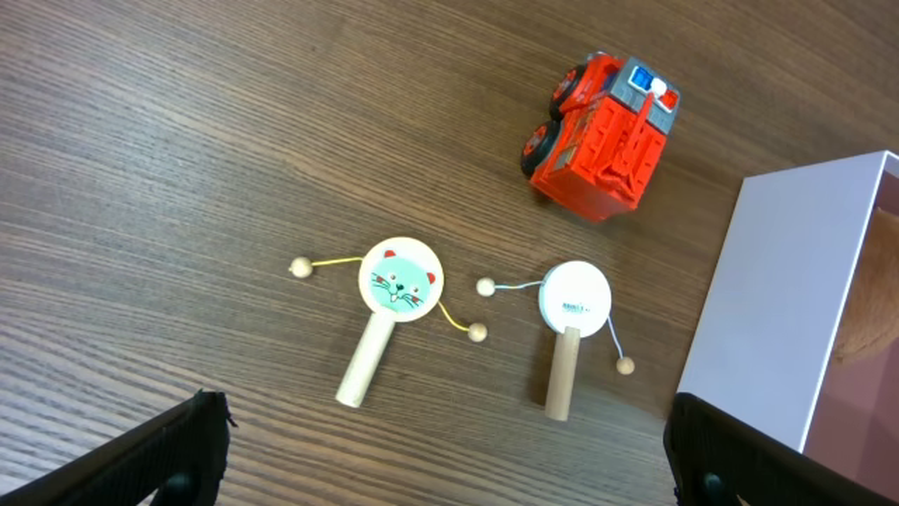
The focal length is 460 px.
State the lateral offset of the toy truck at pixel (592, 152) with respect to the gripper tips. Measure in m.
0.074m right.
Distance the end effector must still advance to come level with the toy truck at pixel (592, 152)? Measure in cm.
16.4cm.
